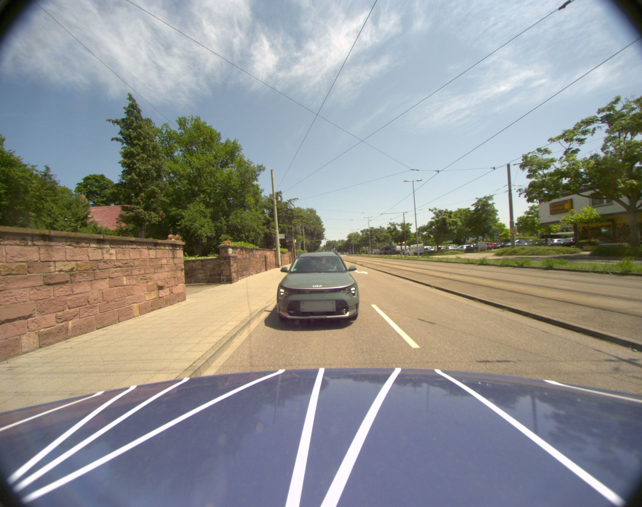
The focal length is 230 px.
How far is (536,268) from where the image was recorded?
11.9 metres

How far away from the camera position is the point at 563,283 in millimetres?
8382

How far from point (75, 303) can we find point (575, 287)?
13647mm

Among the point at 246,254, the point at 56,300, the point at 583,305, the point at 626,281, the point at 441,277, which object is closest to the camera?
the point at 56,300

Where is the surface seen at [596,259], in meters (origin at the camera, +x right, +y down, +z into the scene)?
(19.57, 0.22, 16.10)

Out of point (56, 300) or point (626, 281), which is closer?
point (56, 300)

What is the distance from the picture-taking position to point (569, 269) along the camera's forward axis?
10.4 meters

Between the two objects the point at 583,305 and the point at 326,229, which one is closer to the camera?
the point at 583,305

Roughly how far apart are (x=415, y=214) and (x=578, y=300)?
79.0ft

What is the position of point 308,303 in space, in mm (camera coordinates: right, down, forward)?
(-271, 914, 4338)

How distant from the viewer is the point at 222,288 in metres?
11.4

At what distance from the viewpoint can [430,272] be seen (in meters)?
14.3

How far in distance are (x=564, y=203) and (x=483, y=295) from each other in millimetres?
30721

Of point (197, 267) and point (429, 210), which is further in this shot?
point (429, 210)

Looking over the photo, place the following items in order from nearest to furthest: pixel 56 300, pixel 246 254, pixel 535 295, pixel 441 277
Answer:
pixel 56 300, pixel 535 295, pixel 441 277, pixel 246 254

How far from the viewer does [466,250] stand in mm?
44624

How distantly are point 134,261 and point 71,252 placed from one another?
1394 mm

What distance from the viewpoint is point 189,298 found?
9.17 m

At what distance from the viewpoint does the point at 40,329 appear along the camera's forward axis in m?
3.70

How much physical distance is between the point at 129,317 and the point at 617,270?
1614cm

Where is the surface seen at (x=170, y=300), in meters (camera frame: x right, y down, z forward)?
(-4.61, 1.36, 6.86)

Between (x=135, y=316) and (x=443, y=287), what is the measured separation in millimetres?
10200

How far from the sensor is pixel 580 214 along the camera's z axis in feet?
81.6
